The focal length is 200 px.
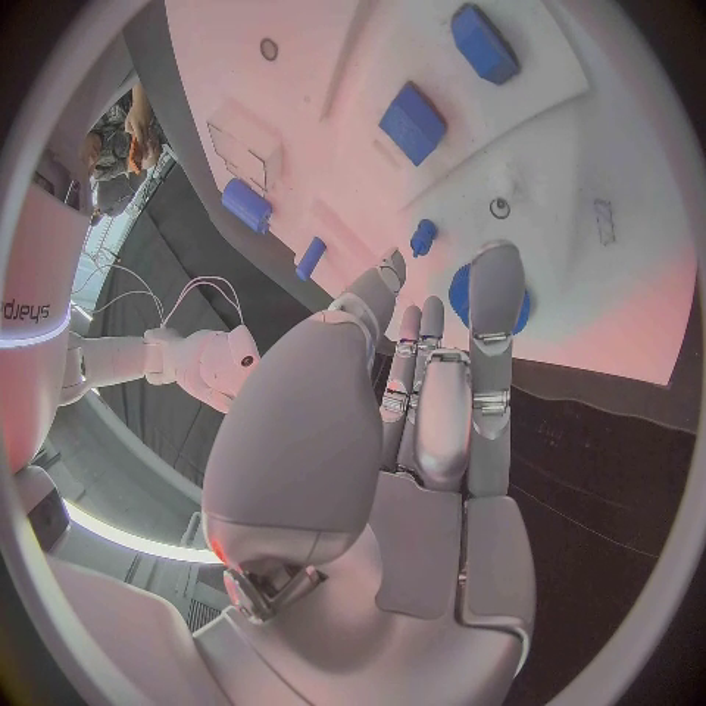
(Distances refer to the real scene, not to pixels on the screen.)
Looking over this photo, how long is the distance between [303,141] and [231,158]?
0.089m

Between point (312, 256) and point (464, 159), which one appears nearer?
point (464, 159)

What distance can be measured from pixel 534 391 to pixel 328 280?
31.1 centimetres

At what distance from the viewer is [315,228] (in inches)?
8.13

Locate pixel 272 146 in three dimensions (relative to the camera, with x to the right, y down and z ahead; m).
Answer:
(-0.068, -0.135, 0.122)

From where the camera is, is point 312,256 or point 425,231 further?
point 312,256

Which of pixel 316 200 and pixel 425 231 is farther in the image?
pixel 316 200

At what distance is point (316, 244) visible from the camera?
20.6 cm

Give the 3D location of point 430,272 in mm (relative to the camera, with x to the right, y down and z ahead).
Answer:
(59, -53, 154)

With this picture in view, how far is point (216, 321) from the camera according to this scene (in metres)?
1.203

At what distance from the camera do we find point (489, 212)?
8.2cm

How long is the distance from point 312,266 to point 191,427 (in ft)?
4.755

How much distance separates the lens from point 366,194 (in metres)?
0.126

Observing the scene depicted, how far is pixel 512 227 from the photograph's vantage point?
0.256 feet

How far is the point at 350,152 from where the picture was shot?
102 millimetres

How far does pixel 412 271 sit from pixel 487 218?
0.085 meters

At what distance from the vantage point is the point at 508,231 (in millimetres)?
82

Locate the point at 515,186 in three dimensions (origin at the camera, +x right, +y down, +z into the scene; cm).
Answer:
(7.1, -6.0, 6.2)

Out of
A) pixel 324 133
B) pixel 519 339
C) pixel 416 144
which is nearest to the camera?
pixel 416 144

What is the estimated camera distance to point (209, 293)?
110.9 cm

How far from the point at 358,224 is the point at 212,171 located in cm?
27.3

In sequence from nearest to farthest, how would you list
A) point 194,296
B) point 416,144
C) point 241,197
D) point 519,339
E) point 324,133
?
point 416,144 < point 324,133 < point 519,339 < point 241,197 < point 194,296

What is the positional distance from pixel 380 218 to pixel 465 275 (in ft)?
0.232
